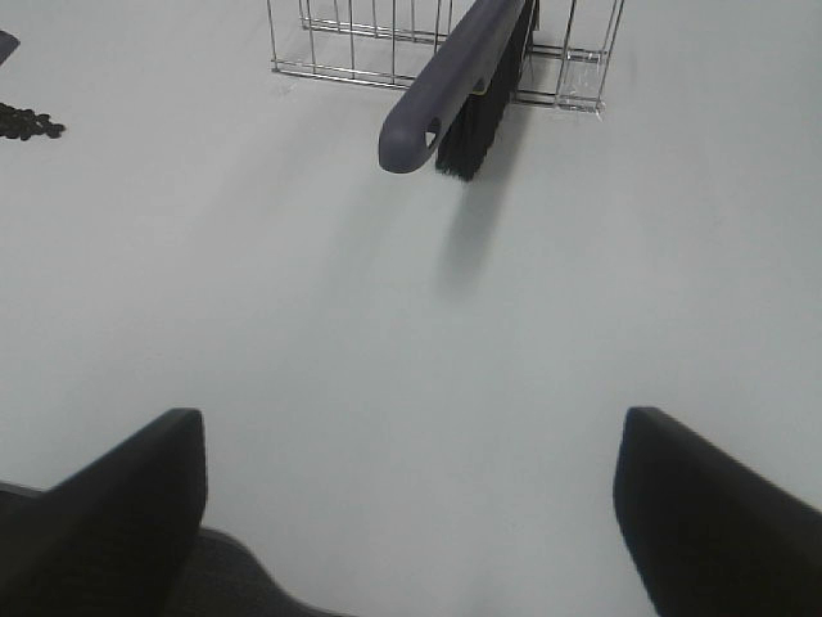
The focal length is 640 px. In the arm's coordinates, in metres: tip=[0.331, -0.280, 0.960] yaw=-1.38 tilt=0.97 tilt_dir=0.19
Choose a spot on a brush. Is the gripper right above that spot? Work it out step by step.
Brush: at (456, 77)
Going straight down, the gripper lands: below the picture
Offset right in the picture ≈ 0.029 m
Offset up in the picture ≈ 0.252 m
Picture right, in the arm's axes = (cos(yaw), sin(yaw)) = (cos(-1.38), sin(-1.38)) = (0.190, -0.982)
Picture up, in the arm's axes = (-sin(yaw), cos(yaw)) = (0.982, 0.190)
Move = offset right · picture right + offset up · picture up = 0.029 · (0.190, -0.982) + 0.252 · (0.982, 0.190) = (0.253, 0.019) m
Target = tip + move = (0.331, -0.280) + (0.253, 0.019) = (0.584, -0.261) m
Distance to move = √(0.253² + 0.019²) = 0.254 m
Lined up (within 0.02 m)? 0.254 ≥ 0.02, so no
